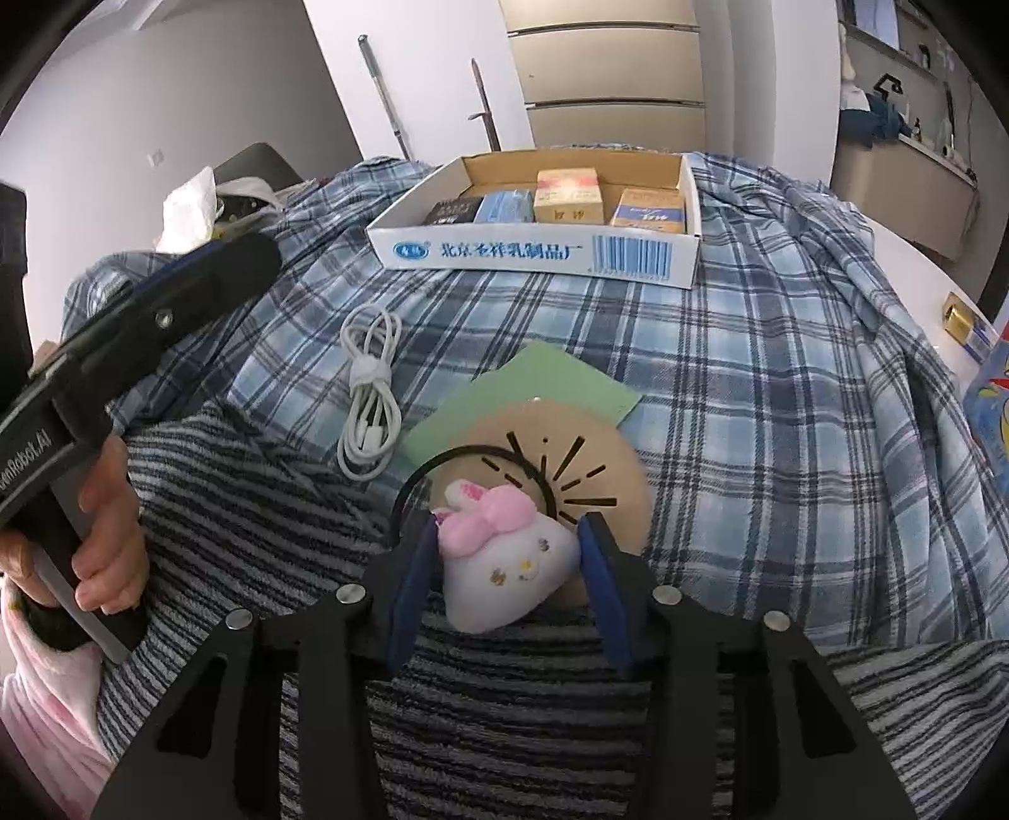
width of the small plush rabbit at pixel (506, 556)	1.6 inches
closest to lens, the small plush rabbit at pixel (506, 556) or the striped cloth at pixel (818, 477)	the small plush rabbit
closer one (the green card at pixel (544, 371), the pink bow at pixel (502, 511))	the pink bow
